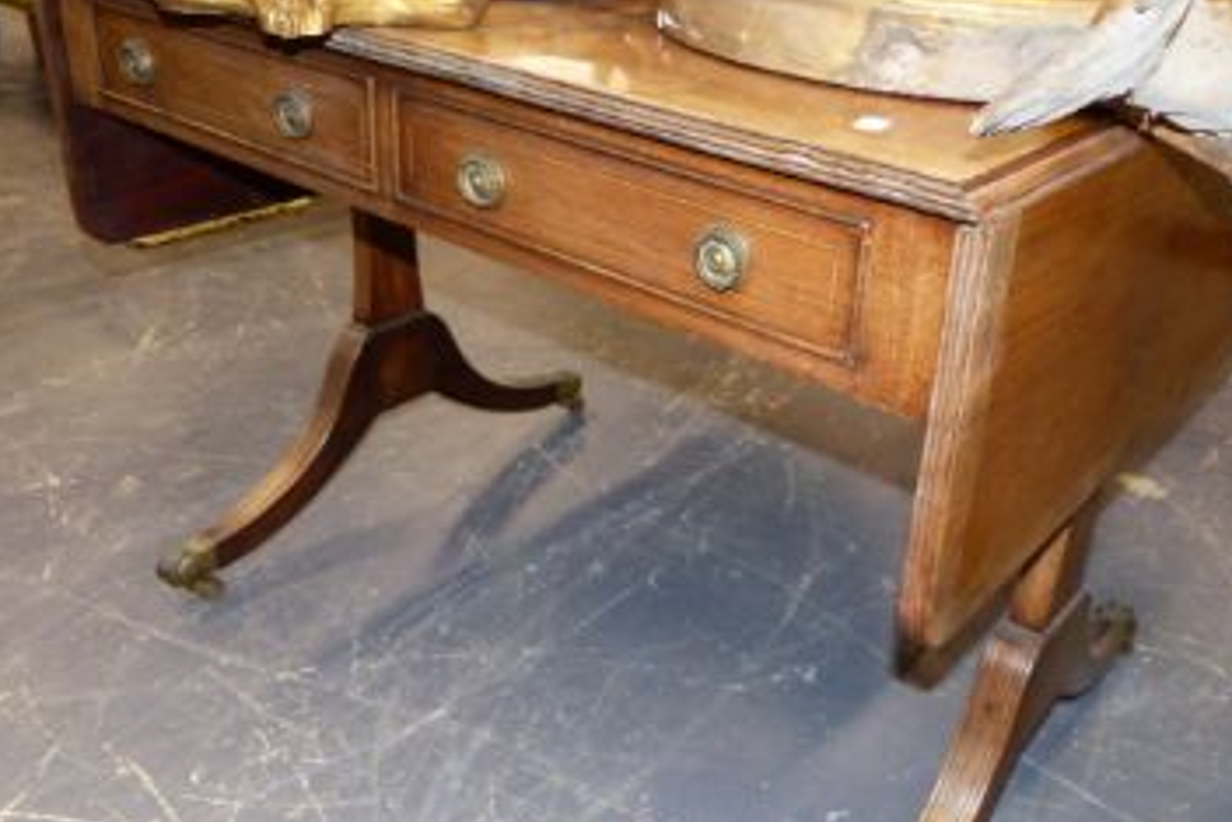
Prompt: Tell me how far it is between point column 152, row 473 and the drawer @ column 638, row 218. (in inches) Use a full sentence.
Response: A string stretched from point column 152, row 473 to the drawer @ column 638, row 218 would measure 53.6in.

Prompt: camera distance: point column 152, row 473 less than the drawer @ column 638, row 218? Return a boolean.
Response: False

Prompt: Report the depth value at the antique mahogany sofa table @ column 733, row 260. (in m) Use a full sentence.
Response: The camera sees the antique mahogany sofa table @ column 733, row 260 at a depth of 1.525m.

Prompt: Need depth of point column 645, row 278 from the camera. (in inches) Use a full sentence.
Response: The depth of point column 645, row 278 is 62.9in.

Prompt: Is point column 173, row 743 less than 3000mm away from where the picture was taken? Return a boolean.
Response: True

